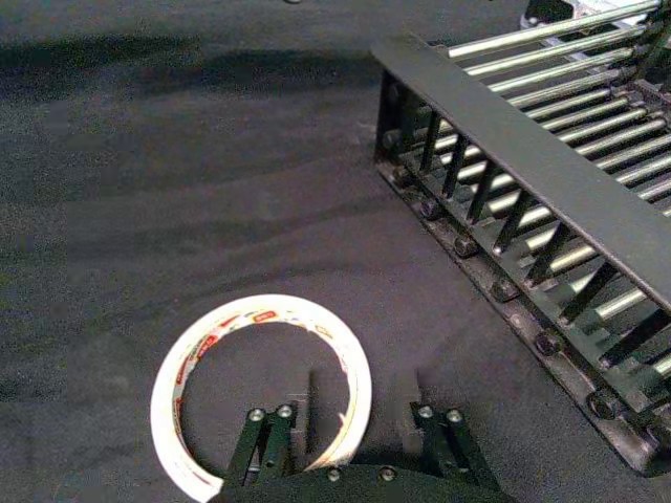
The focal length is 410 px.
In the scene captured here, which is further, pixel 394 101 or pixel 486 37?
pixel 486 37

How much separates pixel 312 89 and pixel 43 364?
27.7 cm

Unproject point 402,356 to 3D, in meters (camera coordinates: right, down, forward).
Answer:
(0.030, 0.047, 0.195)

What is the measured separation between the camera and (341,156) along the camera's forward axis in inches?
11.50

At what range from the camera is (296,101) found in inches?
13.37

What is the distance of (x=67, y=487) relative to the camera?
0.160 m

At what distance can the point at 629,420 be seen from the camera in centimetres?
16.6

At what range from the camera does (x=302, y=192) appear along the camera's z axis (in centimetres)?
26.8

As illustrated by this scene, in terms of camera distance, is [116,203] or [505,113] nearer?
[505,113]

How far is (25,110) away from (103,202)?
15.0 cm

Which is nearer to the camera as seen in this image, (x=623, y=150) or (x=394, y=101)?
(x=394, y=101)

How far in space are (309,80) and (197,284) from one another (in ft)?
0.746

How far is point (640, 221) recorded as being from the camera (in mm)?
130

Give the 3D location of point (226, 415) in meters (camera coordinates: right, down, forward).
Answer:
(-0.048, 0.068, 0.178)

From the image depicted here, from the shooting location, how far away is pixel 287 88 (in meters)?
0.353

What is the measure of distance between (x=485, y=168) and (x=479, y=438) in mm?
121

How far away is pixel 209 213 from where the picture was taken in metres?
0.256

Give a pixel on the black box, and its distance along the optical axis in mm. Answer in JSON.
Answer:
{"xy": [545, 200], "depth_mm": 138}
